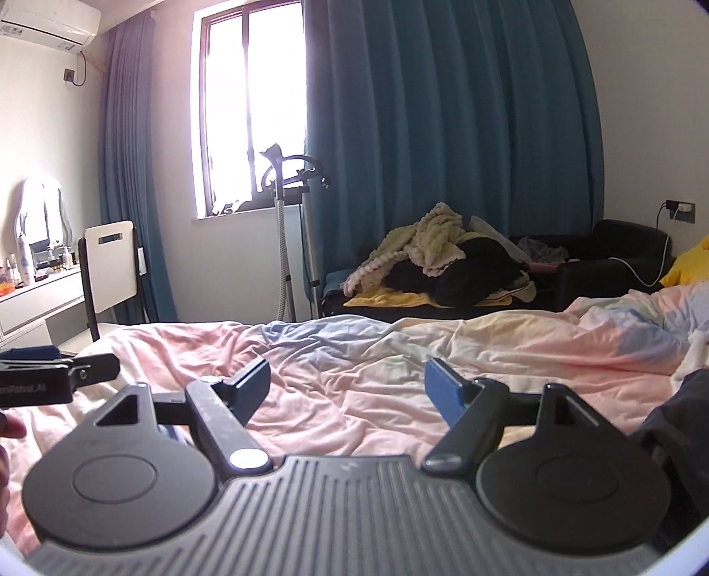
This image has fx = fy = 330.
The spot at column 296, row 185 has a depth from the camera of 145 centimetres.
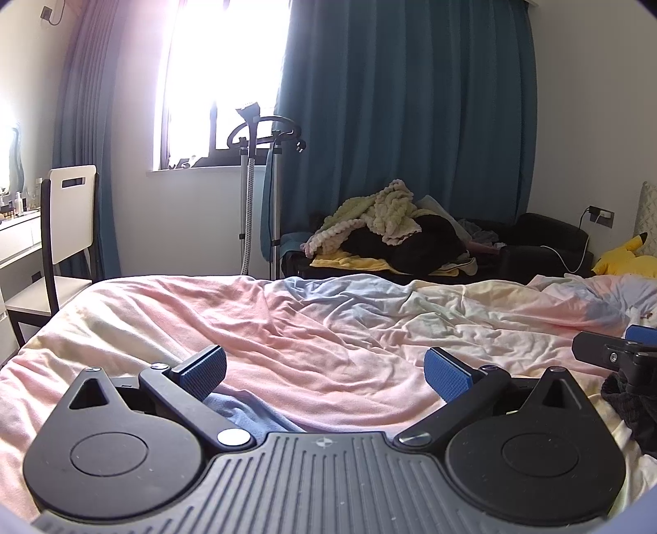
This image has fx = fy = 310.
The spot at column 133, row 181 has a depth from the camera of 151 centimetres.
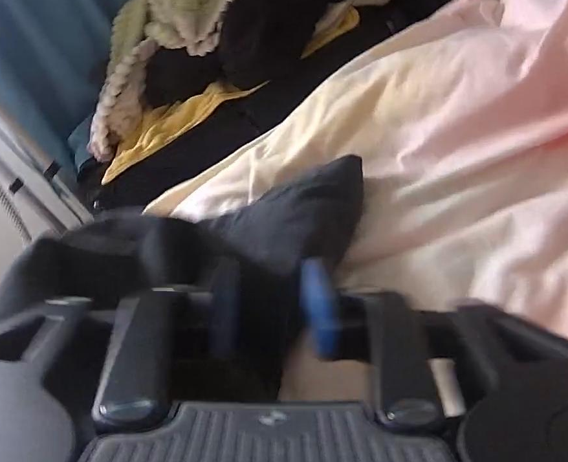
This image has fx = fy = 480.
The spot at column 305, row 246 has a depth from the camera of 29 centimetres.
